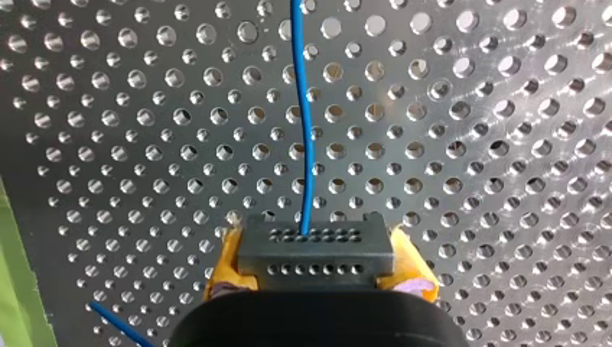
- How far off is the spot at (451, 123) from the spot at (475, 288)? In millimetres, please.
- roughly 102 millimetres
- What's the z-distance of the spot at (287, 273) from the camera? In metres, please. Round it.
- roughly 0.12 metres
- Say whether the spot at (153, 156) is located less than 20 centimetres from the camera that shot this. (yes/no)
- no
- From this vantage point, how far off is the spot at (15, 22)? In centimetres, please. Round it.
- roughly 22 centimetres
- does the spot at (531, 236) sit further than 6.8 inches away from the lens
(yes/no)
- yes
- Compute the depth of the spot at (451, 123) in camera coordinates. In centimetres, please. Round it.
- roughly 21 centimetres
